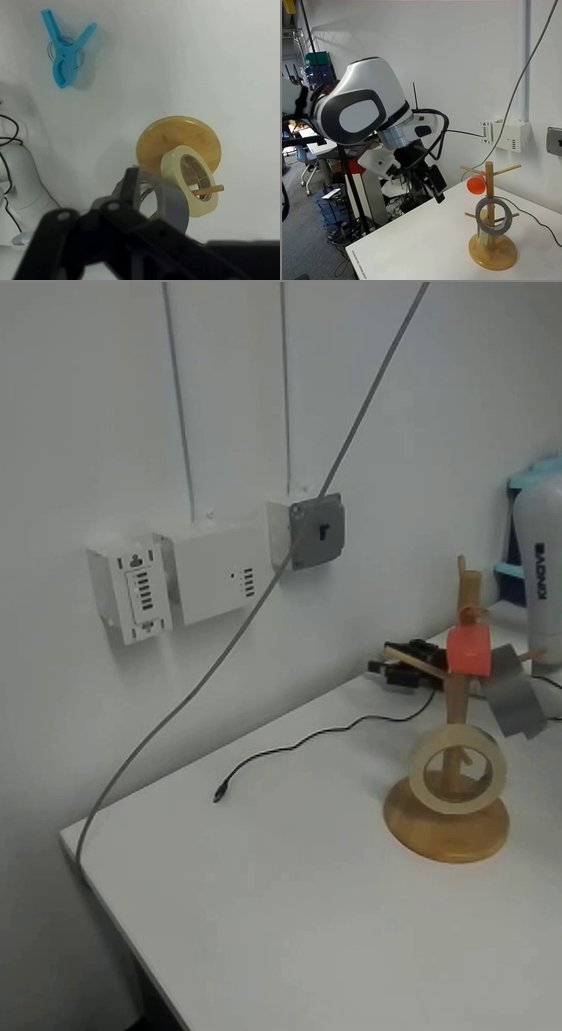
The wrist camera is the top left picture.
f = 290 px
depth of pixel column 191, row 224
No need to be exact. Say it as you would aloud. sixty-six centimetres
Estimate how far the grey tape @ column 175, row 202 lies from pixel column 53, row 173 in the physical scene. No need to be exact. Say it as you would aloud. thirty-eight centimetres
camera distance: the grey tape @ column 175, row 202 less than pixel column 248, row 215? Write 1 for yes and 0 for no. 1
